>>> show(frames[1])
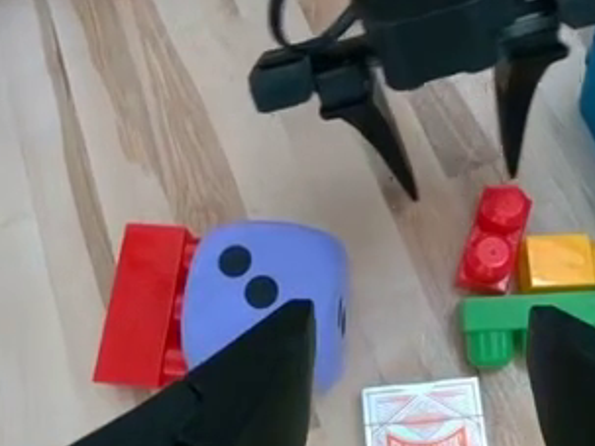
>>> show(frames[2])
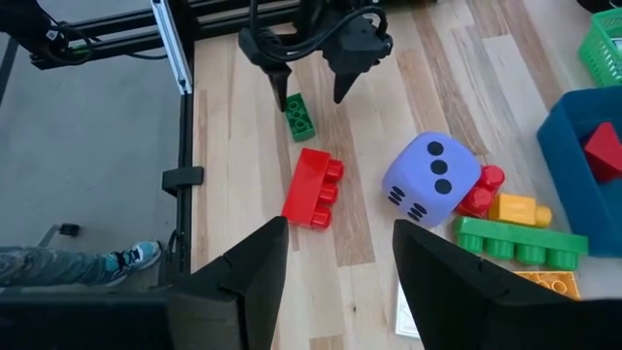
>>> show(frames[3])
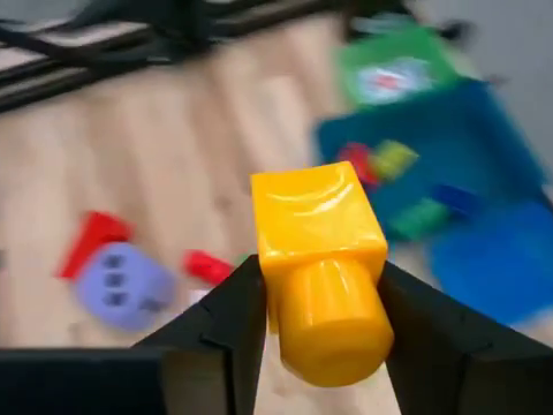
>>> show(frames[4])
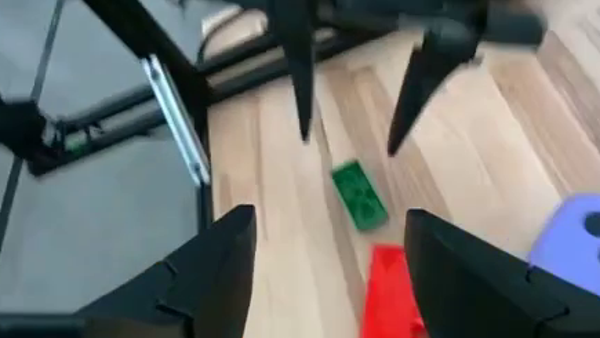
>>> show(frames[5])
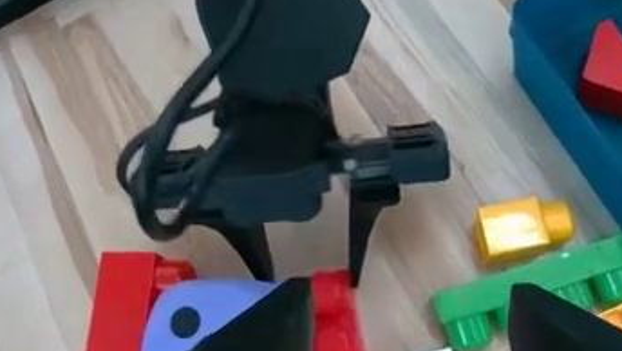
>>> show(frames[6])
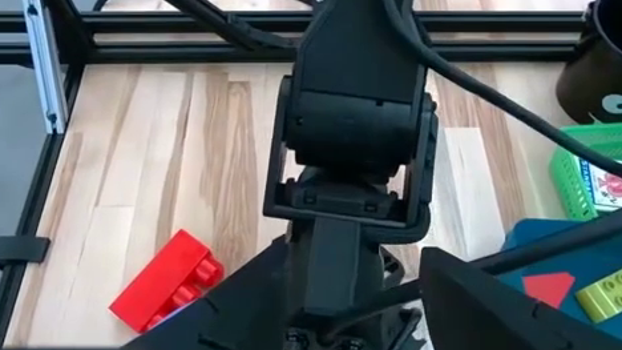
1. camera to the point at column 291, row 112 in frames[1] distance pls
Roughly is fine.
Roughly 45 cm.
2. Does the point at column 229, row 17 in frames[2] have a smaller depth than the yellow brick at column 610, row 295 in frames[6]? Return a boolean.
False
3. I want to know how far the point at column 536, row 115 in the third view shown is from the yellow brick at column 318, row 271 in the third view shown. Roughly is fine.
Roughly 184 cm.
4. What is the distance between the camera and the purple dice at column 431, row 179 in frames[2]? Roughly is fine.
Roughly 32 cm.
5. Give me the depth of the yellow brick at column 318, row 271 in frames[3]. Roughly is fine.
Roughly 8 cm.
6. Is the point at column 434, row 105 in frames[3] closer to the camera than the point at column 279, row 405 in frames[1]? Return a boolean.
False
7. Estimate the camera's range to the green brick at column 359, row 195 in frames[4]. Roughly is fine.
Roughly 42 cm.
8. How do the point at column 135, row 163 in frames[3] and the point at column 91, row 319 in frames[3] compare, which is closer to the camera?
The point at column 91, row 319 in frames[3].
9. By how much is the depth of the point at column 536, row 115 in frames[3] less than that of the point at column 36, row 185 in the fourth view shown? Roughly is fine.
49 cm.
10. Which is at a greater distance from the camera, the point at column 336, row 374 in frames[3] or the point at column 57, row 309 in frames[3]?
The point at column 57, row 309 in frames[3].
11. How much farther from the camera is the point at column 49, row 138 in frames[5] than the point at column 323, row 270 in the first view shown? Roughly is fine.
15 cm.
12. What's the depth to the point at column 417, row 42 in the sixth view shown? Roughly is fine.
Roughly 19 cm.
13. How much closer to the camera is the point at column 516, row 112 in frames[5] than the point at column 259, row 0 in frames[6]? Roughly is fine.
21 cm.
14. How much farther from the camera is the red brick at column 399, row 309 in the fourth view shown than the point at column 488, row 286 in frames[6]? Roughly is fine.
27 cm.
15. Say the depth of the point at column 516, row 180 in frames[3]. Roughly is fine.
Roughly 48 cm.
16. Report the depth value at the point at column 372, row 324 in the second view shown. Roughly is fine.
Roughly 35 cm.
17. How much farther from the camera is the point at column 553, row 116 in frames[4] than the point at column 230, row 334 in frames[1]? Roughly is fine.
9 cm.
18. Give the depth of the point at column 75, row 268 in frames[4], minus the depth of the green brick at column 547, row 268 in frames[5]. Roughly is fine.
135 cm.
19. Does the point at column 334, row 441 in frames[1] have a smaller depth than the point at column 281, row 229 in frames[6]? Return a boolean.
True
